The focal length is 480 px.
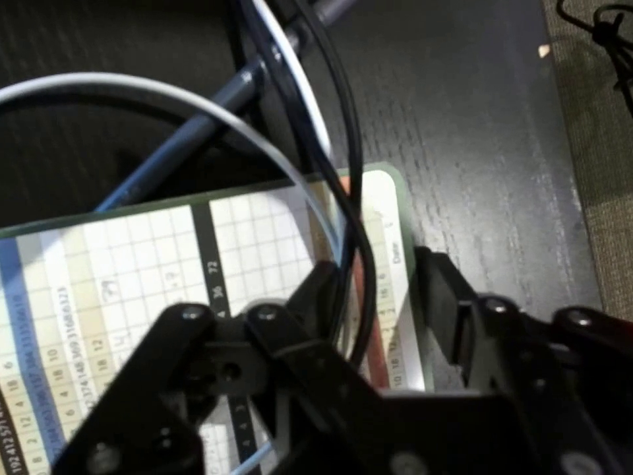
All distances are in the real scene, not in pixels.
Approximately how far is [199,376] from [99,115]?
0.094 metres

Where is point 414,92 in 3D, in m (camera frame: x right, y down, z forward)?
(0.034, -0.050, 0.169)

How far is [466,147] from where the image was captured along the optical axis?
6.92 inches

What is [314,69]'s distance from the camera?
16.1 centimetres

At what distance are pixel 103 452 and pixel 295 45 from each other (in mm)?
130

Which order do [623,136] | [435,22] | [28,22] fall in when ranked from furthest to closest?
[623,136] > [435,22] > [28,22]

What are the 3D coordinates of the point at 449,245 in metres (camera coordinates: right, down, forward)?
(0.048, 0.003, 0.177)

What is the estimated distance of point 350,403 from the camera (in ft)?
0.278

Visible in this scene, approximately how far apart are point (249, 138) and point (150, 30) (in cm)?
4.6

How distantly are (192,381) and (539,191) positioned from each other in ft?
0.478

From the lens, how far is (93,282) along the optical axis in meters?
0.149

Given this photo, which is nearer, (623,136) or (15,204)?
(15,204)

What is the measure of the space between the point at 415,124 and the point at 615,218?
1.148m

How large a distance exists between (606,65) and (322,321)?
4.060 feet

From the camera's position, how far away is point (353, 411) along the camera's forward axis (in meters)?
0.082

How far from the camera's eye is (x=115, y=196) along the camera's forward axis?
0.489ft

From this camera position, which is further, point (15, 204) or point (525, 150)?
point (525, 150)

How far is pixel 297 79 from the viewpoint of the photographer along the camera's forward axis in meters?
0.151

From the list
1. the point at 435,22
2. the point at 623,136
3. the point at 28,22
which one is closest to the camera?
the point at 28,22

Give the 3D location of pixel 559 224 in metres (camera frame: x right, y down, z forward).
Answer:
(0.091, -0.005, 0.187)

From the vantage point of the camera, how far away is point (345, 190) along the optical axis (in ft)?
0.541

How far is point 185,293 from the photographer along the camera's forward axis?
0.156 meters
